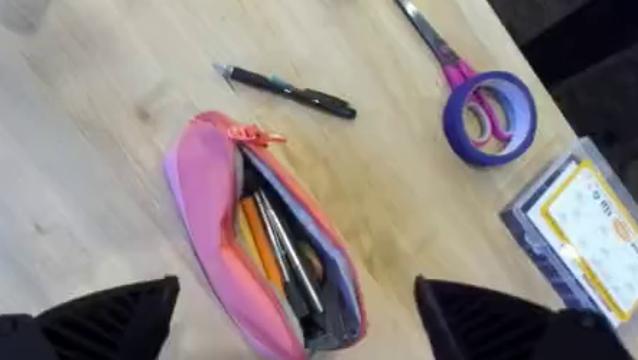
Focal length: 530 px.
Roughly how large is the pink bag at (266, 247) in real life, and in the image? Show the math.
Real size ≈ 22.2 cm
Endpoints: (195, 119), (324, 349)
Apparent size = √((324 - 195)² + (349 - 119)²) = 264 px
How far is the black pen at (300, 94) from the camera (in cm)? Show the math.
Real size ≈ 14.4 cm
Endpoints: (213, 65), (356, 113)
Apparent size = √((356 - 213)² + (113 - 65)²) = 151 px
Depth = focal length · real size / apparent size = 530 · 14.4 / 151 = 50.5 cm
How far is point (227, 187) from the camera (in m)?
0.390
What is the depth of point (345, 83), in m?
0.532
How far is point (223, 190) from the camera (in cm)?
39.2
